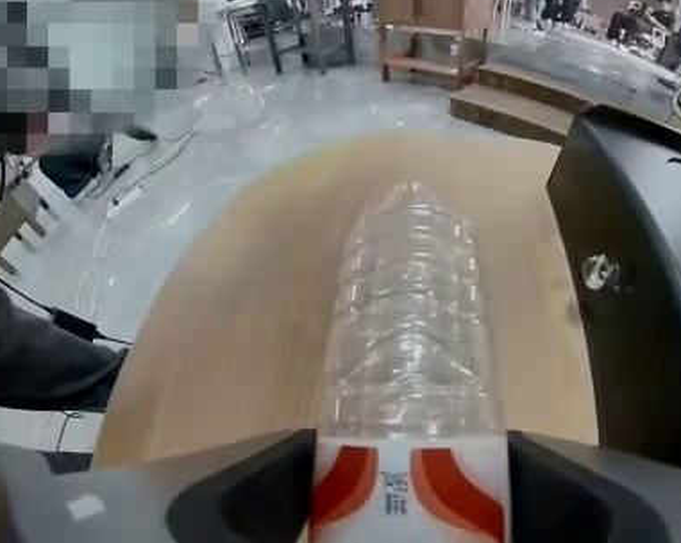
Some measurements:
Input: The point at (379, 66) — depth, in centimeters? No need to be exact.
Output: Approximately 206 centimeters.
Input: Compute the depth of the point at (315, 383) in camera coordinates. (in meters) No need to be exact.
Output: That's 0.14 meters.
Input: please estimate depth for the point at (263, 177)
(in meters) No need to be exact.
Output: 0.28 meters, roughly.
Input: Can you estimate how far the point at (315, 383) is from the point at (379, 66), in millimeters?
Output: Somewhere around 2656 millimeters.
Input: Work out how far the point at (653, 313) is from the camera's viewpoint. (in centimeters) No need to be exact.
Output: 6 centimeters from the camera.
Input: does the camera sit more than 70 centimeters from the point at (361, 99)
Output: Yes.
